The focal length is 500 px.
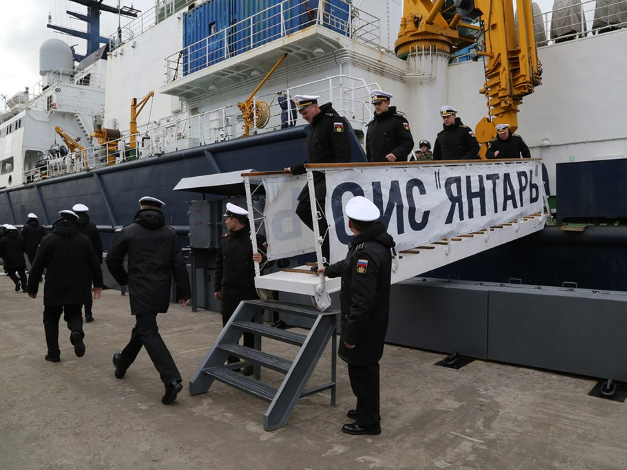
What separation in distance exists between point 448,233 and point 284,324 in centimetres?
303

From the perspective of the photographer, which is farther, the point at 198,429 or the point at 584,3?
the point at 584,3

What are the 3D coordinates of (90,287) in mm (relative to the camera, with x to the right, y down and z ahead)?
(-2638, 625, 5939)

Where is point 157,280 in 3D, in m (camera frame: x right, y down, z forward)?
(-1.34, 0.39, 4.27)

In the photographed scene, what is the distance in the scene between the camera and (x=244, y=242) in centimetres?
486

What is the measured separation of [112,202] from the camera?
13.2 metres

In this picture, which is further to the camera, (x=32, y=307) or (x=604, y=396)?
(x=32, y=307)

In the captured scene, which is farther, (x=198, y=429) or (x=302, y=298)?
(x=302, y=298)

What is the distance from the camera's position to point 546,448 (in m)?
3.17

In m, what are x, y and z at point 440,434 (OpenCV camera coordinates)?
(0.88, 1.38, 3.42)

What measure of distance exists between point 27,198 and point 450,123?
17.8 m

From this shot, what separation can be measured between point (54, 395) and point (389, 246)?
10.6ft

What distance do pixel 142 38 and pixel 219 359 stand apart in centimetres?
1617

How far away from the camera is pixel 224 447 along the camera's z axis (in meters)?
3.26

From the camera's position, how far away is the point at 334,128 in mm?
4403

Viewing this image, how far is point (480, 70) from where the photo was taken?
1054cm

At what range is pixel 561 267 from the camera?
6625mm

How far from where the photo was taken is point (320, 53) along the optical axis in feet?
31.6

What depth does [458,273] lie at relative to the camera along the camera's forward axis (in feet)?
24.6

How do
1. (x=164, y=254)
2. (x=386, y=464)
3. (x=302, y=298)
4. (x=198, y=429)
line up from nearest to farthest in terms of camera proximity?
(x=386, y=464), (x=198, y=429), (x=164, y=254), (x=302, y=298)

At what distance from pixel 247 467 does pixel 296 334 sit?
121 cm

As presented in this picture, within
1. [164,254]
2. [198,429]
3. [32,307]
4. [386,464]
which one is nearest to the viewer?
[386,464]

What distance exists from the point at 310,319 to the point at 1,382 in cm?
362
